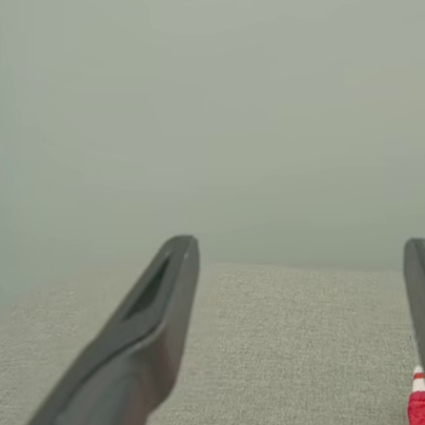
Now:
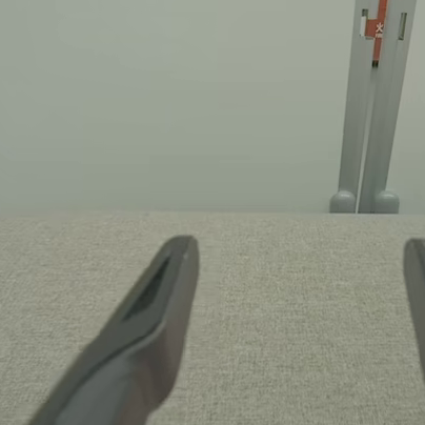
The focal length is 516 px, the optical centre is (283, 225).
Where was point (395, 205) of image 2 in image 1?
out of view
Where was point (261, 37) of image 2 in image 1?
[359, 104]
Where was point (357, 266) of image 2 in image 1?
out of view
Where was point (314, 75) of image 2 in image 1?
[408, 137]
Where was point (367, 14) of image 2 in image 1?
out of view
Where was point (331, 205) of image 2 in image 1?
hidden
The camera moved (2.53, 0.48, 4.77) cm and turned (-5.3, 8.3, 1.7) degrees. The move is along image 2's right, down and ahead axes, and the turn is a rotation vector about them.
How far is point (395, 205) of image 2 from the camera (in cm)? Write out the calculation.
Same point in image 1: out of view, so can't triangulate
Estimated depth ~ 81.7 cm
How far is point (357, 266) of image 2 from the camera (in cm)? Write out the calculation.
Same point in image 1: out of view, so can't triangulate
Estimated depth ~ 37.4 cm
